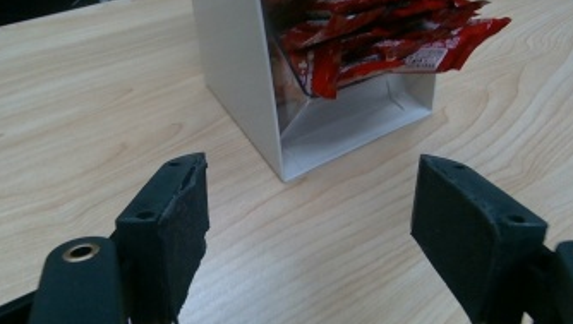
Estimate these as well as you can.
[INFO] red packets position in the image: (378, 23)
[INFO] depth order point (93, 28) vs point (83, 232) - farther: point (93, 28)
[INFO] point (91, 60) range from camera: 13.1 in
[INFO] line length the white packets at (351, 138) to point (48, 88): no white packets in this image
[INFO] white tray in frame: yes
